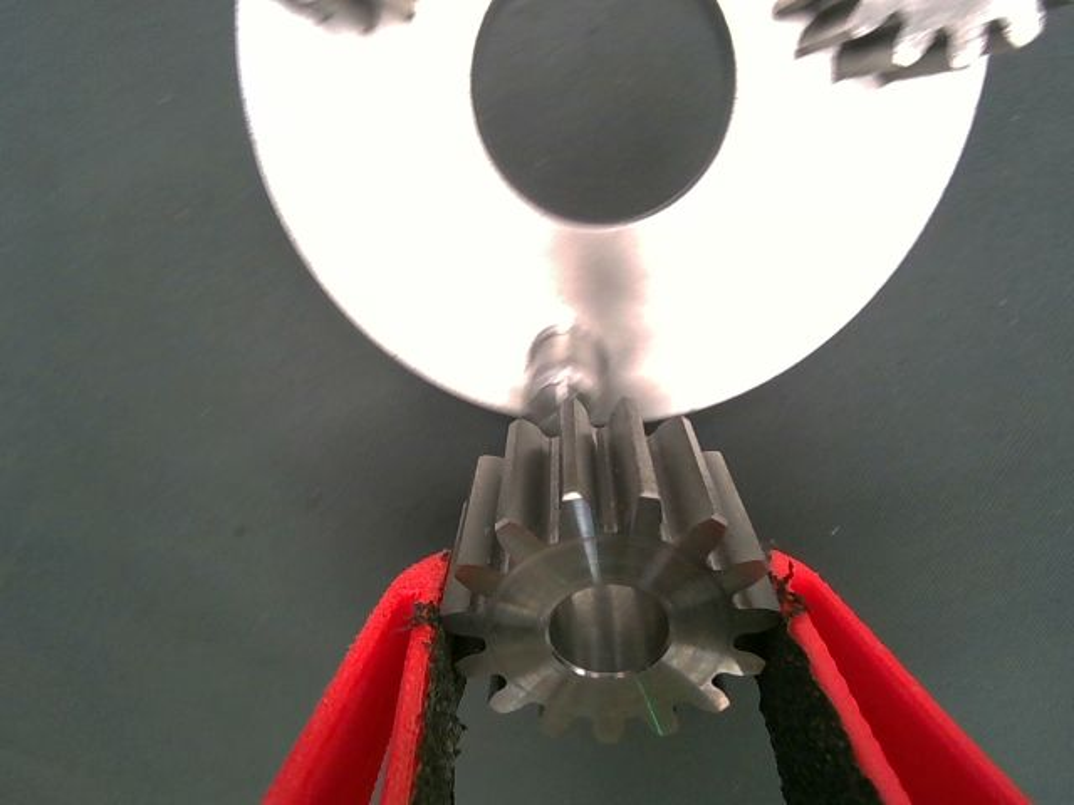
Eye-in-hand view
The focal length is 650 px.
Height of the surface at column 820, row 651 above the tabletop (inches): 3
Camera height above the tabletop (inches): 6
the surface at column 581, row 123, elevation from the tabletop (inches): 0
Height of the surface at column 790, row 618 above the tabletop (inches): 3
